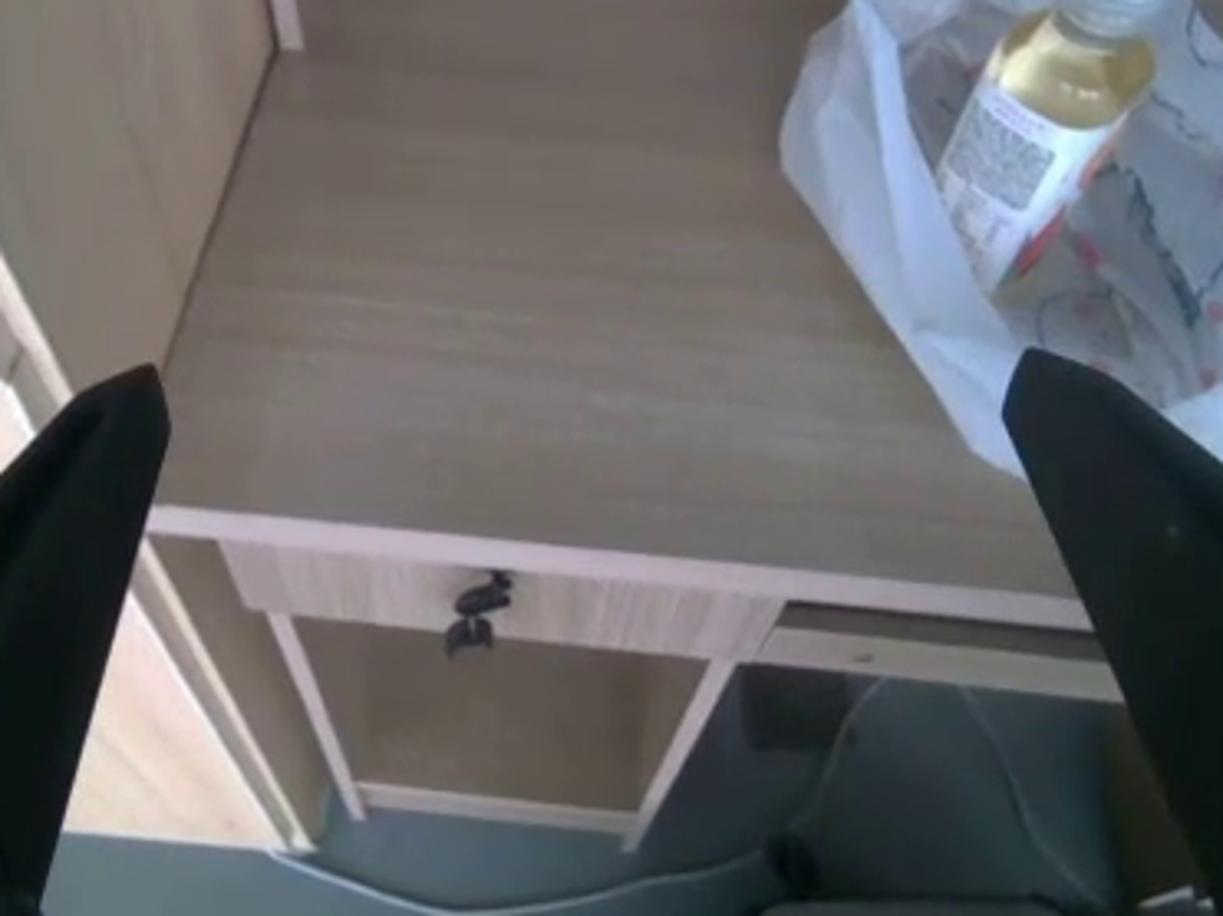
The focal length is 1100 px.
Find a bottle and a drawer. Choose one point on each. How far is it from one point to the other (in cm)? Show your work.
Bottle: at (1069, 70), depth ~ 44.3 cm
Drawer: at (631, 617), depth ~ 55.7 cm
Difference across the image ~ 29.0 cm
Depth difference = 55.7 - 44.3 = 11.4 cm
Distance = sqrt(difference across the image**2 + depth difference**2) = sqrt(29.0**2 + 11.4**2) = 31.2 cm
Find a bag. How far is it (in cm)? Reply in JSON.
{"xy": [1175, 294], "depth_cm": 52.1}
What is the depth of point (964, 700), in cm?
112.8
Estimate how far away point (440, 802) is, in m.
1.011
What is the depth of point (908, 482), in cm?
48.8
